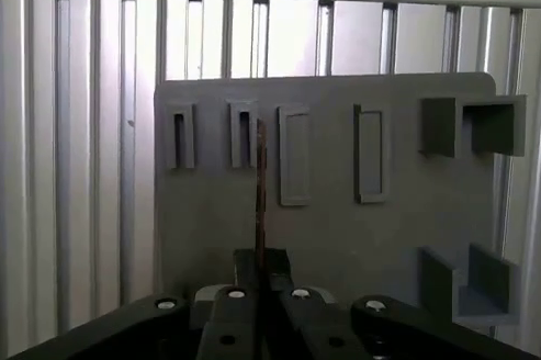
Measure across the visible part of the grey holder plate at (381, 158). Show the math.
Actual size ≈ 20.6 cm
Opposite edges: (156, 186), (491, 200)
Size in pixels = √((491 - 156)² + (200 - 186)²) = 335 px
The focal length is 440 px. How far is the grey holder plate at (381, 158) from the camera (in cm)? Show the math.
Distance = focal length · actual size / size in pixels = 440 · 20.6 / 335 = 27.1 cm
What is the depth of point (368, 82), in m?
0.26
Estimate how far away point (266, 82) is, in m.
0.26
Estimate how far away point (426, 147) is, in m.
0.26
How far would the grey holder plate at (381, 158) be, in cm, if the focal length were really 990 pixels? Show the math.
Distance = focal length · actual size / size in pixels = 990 · 20.6 / 335 = 60.9 cm
